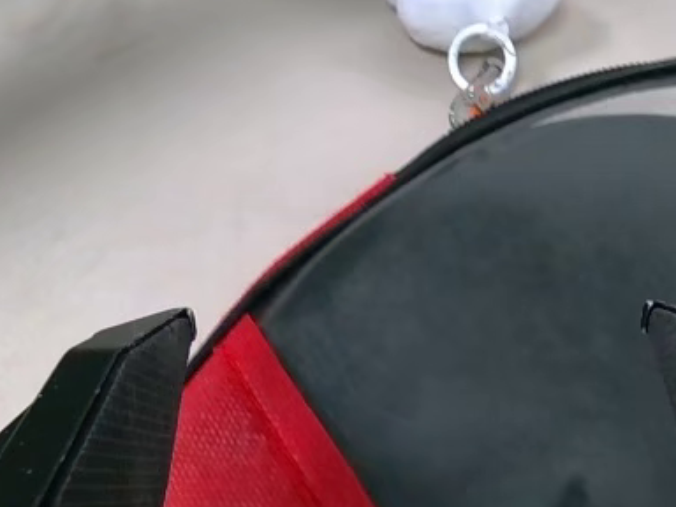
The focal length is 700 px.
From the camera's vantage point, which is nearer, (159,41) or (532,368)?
(532,368)

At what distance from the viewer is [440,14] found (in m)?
0.23

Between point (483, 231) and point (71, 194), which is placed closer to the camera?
point (483, 231)

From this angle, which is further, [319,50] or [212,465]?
[319,50]

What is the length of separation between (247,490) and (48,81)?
0.666ft

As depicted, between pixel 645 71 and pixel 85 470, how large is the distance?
7.27 inches

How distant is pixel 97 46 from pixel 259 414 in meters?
0.20

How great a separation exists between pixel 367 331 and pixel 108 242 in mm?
101

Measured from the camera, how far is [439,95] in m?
0.23

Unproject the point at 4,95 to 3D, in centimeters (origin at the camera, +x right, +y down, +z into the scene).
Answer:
(-12.7, -6.0, 26.6)

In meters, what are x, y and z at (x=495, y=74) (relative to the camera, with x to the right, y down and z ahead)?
(0.051, -0.058, 0.226)

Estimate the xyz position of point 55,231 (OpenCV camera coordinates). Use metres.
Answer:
(-0.088, -0.007, 0.216)

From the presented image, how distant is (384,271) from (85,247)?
10.2 centimetres

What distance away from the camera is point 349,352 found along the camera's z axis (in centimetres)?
14.4

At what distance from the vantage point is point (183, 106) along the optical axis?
0.804 ft

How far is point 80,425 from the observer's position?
0.07 metres

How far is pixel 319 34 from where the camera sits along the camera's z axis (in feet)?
0.85

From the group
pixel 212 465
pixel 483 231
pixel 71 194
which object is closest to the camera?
pixel 212 465

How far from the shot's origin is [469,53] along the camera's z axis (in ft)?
0.77

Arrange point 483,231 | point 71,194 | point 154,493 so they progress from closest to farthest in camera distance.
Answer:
point 154,493 → point 483,231 → point 71,194

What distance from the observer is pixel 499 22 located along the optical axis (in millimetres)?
225

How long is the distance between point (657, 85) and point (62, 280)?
17.9cm

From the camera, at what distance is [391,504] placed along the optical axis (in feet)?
0.41
